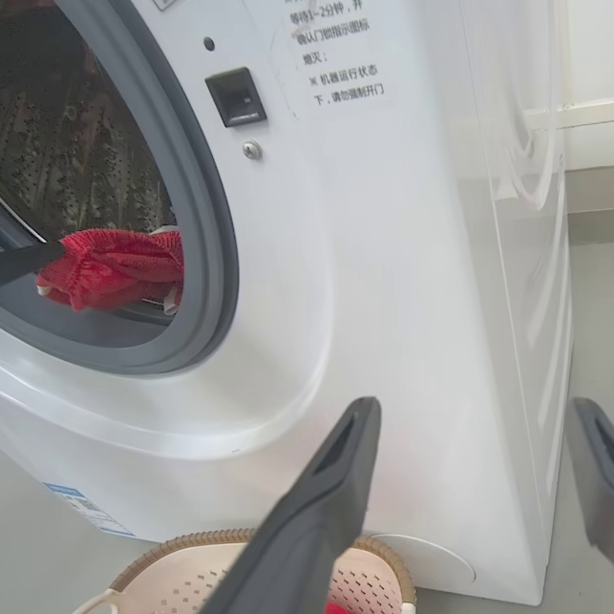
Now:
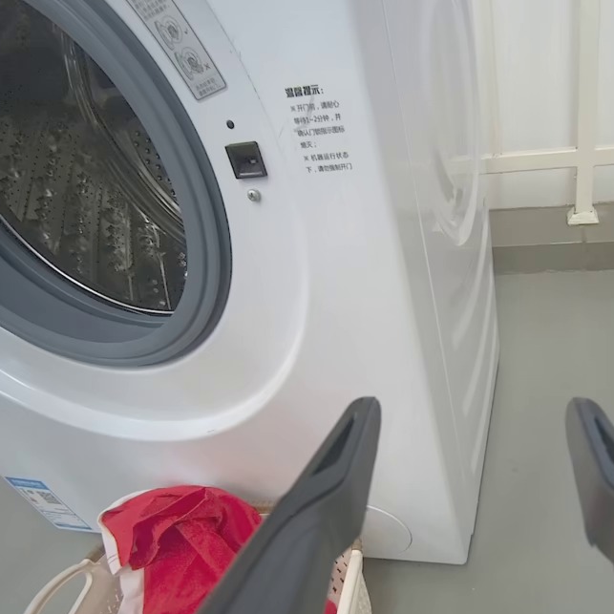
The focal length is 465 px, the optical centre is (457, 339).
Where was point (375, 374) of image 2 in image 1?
[428, 380]
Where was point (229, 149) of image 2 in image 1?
[211, 83]
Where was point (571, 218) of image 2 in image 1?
out of view
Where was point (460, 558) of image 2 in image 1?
[534, 598]
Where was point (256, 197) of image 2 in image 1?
[255, 152]
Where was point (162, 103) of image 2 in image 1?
[121, 23]
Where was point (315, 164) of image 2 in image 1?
[328, 90]
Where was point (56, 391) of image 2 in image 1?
[77, 396]
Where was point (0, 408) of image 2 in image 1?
[23, 412]
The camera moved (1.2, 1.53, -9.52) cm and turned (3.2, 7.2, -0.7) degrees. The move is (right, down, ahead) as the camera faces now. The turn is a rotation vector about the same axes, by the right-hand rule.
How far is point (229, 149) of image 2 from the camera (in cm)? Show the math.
Match in image 1: (211, 83)
Lens distortion: too large to triangulate
Estimated depth ≈ 28.5 cm
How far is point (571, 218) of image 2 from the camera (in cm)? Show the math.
Match in image 1: out of view, so can't triangulate
Estimated depth ≈ 107.4 cm
